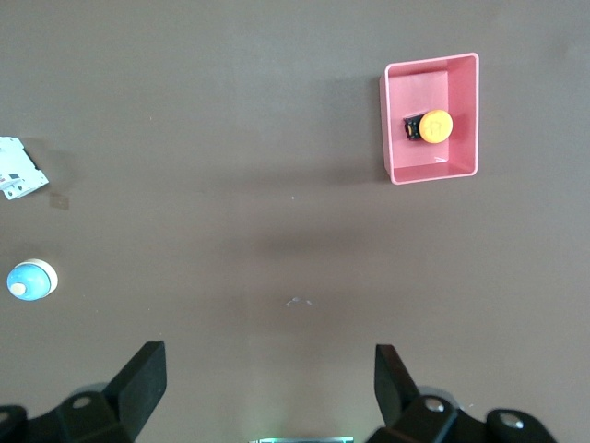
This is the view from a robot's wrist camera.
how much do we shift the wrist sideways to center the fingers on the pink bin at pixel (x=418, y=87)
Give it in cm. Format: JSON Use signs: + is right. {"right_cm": 17.9}
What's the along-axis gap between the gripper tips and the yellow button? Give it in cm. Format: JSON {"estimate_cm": 27.3}
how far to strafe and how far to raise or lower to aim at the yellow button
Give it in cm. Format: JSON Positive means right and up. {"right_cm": 17.9, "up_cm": 14.8}
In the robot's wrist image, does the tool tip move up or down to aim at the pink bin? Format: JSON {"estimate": "up"}
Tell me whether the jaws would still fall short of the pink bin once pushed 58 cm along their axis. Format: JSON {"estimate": false}
